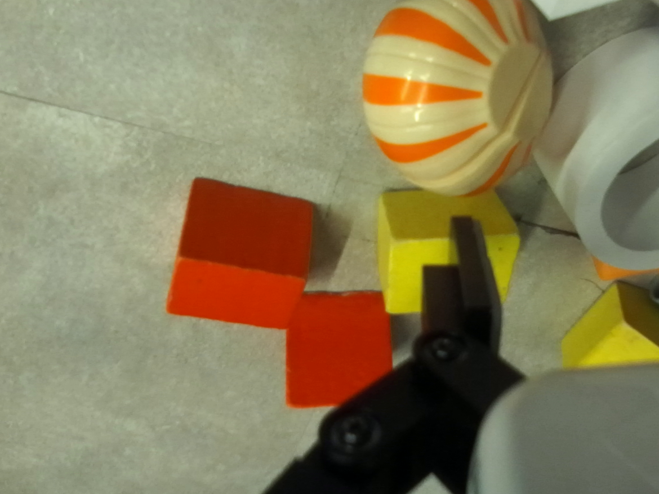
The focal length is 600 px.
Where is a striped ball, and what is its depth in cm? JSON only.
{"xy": [456, 65], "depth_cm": 13.6}
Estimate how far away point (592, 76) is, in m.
0.179
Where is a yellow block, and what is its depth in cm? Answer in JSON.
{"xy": [415, 211], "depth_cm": 19.4}
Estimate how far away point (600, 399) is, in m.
0.077
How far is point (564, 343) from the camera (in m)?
0.268
